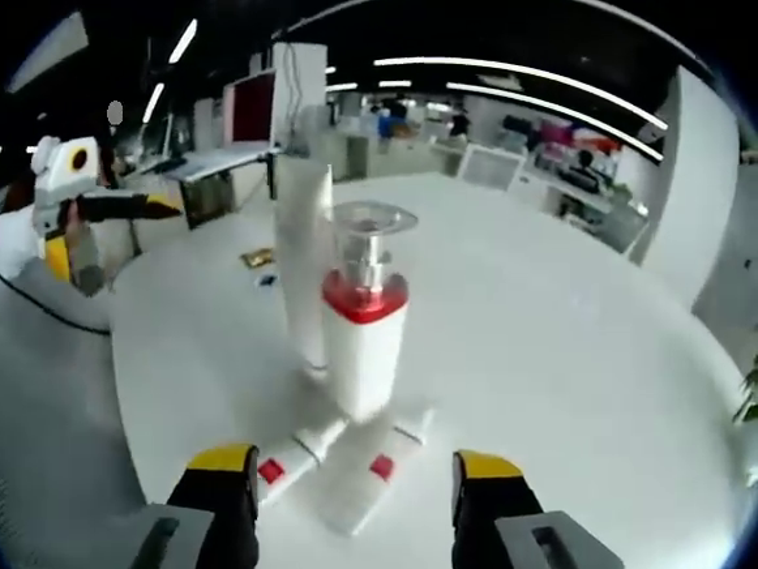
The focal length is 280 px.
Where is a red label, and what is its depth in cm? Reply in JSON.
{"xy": [382, 466], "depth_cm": 16.4}
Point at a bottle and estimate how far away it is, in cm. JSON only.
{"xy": [364, 294], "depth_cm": 13.2}
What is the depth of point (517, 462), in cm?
18.5
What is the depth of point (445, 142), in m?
2.296
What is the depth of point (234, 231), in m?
0.508
